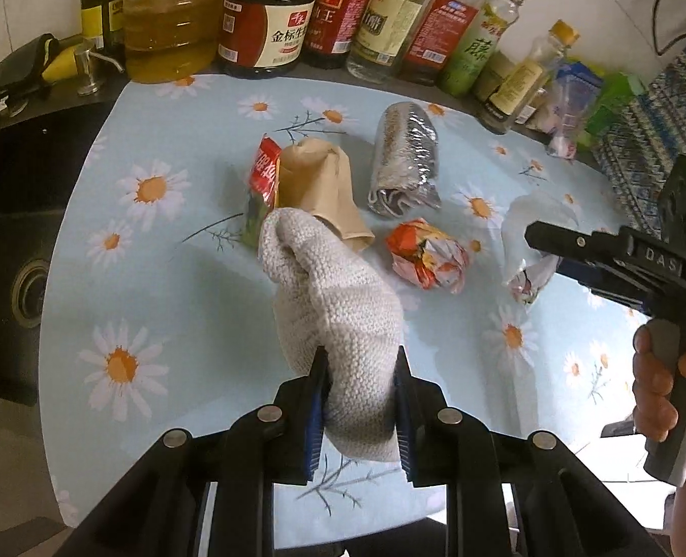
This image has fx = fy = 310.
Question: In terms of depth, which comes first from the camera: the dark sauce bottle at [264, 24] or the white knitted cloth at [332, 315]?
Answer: The white knitted cloth

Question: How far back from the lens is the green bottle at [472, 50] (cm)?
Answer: Around 30.9cm

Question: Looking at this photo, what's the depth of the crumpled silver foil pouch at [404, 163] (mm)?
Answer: Around 217mm

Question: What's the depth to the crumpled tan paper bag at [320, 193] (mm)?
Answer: Around 184mm

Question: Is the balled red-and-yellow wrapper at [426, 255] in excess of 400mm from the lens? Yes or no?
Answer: No

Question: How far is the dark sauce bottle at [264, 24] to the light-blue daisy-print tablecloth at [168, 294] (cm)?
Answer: Around 26.0cm

